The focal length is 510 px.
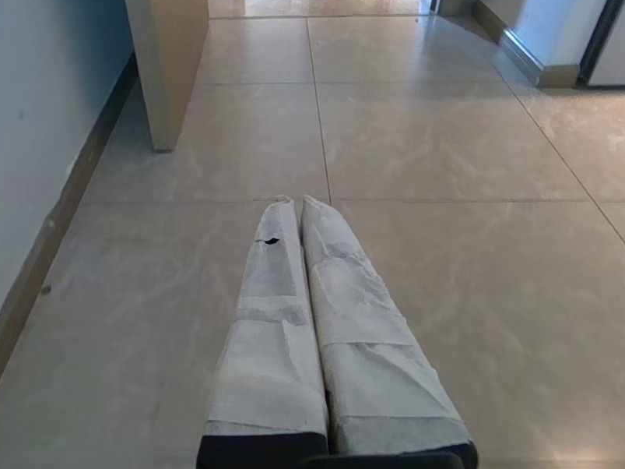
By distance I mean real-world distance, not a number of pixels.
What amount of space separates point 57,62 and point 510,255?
3.432ft

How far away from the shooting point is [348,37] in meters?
1.956

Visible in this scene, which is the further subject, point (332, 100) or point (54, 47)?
point (332, 100)

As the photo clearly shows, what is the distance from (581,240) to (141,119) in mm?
1158

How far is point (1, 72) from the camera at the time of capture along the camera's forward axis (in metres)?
0.823

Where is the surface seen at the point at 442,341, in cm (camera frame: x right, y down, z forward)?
(22.4, 18.8, 91.9)

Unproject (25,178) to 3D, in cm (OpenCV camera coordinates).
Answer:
(-54.6, -10.8, 91.1)

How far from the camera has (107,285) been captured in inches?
37.95

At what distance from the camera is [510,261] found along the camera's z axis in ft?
3.546

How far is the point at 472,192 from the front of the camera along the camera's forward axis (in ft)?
4.102

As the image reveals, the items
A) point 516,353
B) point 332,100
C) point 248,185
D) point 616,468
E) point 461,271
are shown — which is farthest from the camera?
point 332,100

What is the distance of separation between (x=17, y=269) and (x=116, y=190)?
36.6 cm

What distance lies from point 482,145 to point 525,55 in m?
0.540

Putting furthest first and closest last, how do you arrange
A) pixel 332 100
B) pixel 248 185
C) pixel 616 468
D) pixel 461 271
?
pixel 332 100 > pixel 248 185 > pixel 461 271 > pixel 616 468

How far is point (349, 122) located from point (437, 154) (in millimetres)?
269

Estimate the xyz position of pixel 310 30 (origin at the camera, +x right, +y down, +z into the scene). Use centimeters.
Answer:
(-1.1, -79.4, 200.4)

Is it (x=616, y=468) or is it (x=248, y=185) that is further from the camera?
(x=248, y=185)

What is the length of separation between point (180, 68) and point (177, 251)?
2.055 ft

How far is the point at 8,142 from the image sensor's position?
846mm

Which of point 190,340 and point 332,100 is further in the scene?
point 332,100

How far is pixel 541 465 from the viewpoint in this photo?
76.4 cm

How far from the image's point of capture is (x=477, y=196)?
4.070ft

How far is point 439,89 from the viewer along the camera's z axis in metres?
1.649
